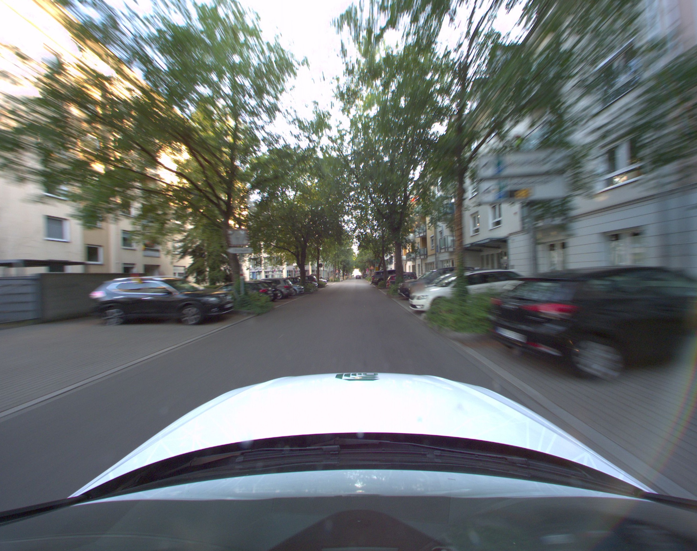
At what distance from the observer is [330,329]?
24.2 ft

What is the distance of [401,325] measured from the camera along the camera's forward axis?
25.7ft

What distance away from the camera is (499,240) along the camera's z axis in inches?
614

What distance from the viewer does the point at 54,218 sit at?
55.8ft

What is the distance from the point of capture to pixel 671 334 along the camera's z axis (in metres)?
3.64

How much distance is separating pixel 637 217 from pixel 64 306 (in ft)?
66.2

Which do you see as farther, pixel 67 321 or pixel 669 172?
pixel 67 321

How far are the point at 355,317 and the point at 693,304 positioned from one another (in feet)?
24.9

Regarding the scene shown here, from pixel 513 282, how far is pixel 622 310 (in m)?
1.42

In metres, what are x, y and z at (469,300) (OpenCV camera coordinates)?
(2.88, 0.65, 6.48)

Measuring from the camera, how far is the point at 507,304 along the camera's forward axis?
427 cm

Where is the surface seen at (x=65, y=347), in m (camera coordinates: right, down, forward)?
(-6.83, 1.72, 6.19)

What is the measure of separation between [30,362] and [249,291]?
7.30m

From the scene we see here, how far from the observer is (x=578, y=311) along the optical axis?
3583 millimetres

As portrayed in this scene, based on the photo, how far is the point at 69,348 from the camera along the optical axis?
6187mm

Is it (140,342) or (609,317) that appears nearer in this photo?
(609,317)

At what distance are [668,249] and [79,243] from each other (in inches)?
1192

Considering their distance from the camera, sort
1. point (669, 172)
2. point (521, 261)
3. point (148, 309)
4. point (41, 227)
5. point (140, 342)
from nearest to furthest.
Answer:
point (669, 172) → point (140, 342) → point (148, 309) → point (521, 261) → point (41, 227)

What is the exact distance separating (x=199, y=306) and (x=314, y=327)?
4.48 meters

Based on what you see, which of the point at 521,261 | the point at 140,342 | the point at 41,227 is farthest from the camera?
the point at 41,227

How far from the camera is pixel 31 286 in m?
9.09

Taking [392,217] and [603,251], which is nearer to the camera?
[603,251]

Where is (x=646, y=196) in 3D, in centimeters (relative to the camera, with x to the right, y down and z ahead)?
(878, -230, 782)
